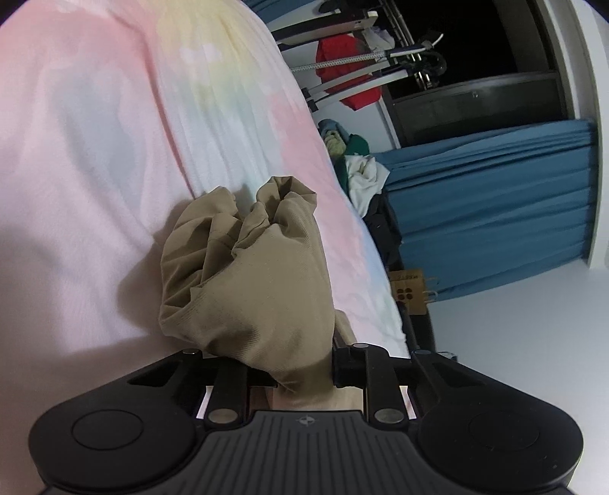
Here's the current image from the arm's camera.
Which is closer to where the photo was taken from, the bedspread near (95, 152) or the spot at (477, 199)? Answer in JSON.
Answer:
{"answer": "bedspread near (95, 152)"}
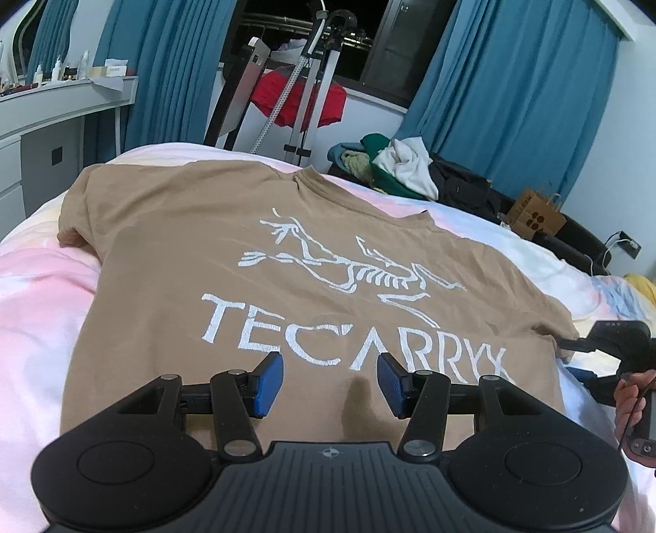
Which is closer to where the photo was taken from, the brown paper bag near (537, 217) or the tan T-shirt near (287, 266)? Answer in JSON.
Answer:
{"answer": "tan T-shirt"}
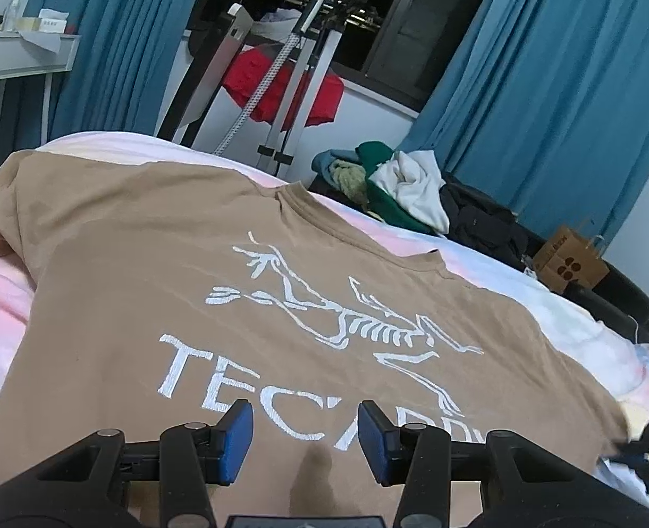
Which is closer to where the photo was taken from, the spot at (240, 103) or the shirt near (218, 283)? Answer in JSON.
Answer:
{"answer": "shirt near (218, 283)"}
